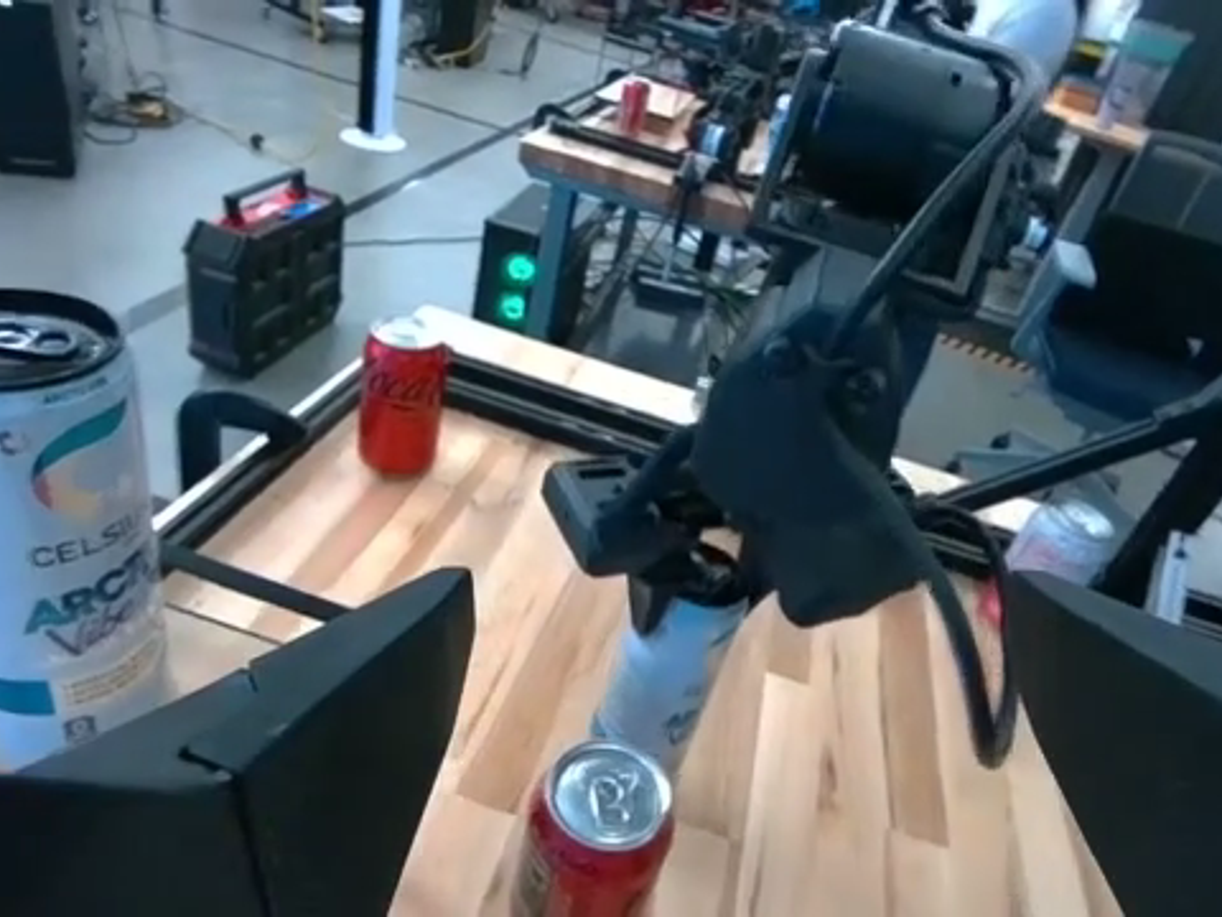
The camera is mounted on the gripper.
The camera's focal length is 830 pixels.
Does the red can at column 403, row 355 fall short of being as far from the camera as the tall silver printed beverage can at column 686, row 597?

no

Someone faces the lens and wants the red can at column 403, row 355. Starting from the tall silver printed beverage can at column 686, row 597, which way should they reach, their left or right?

right

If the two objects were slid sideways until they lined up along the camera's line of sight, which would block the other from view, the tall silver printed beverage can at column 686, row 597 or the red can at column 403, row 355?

the tall silver printed beverage can

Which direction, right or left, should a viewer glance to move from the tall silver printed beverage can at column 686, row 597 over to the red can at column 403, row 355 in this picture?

left

